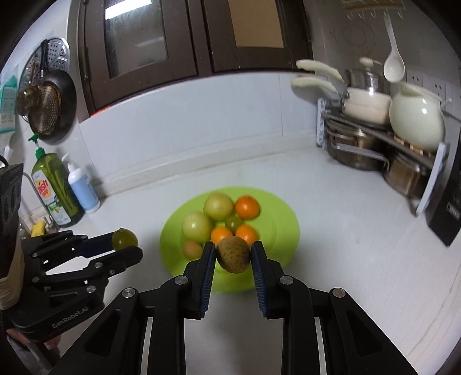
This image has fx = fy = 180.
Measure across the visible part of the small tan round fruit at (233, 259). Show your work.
Actual size ~ 2.6 cm
Edge pixels: (233, 236), (233, 273)
Apparent size = 273 - 236 = 37 px
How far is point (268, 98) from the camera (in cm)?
43.3
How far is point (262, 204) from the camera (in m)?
0.311
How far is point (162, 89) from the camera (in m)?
0.357
